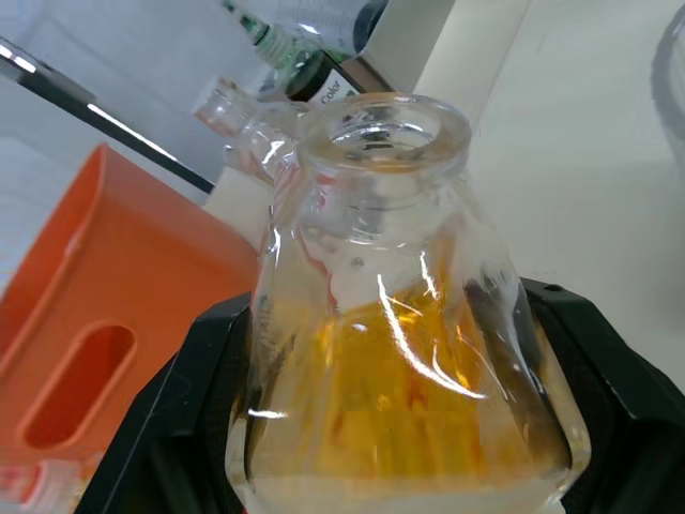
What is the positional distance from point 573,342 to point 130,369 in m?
0.211

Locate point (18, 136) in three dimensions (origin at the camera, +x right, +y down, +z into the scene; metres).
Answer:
(-0.361, -0.133, 0.462)

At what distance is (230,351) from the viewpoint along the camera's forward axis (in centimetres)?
7.0

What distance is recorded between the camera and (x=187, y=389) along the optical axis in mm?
64

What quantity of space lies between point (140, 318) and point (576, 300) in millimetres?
200

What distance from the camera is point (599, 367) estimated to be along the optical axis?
0.063 metres

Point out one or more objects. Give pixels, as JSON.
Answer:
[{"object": "square bottle", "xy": [401, 352]}]

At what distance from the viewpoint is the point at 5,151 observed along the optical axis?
18.00 inches

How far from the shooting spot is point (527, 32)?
0.898ft

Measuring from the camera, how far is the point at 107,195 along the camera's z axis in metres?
0.228

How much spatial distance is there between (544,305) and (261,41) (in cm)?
24.1

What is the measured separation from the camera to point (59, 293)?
194mm

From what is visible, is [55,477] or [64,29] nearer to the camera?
[55,477]

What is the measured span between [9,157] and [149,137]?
0.617 ft

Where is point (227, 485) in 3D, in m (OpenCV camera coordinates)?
(-0.018, 0.036, 0.065)

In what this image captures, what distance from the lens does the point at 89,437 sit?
214mm

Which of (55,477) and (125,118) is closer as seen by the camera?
(55,477)

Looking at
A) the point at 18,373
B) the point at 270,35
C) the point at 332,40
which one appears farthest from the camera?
the point at 332,40
